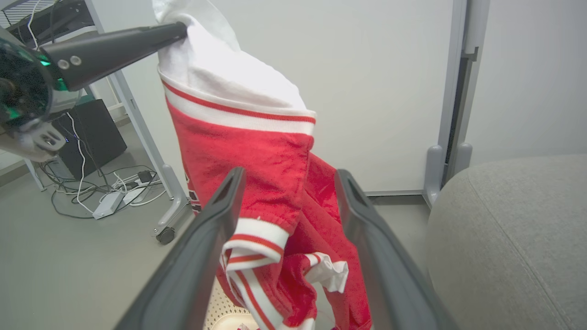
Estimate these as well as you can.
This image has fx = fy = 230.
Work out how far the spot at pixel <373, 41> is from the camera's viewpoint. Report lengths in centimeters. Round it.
55
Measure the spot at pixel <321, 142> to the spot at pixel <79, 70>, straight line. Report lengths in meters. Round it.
0.64
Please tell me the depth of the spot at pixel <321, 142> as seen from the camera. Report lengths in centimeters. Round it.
72
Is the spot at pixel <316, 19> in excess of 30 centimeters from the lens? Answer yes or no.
Yes
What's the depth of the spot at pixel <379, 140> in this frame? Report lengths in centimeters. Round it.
68
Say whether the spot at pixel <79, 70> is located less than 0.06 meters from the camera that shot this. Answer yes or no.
No
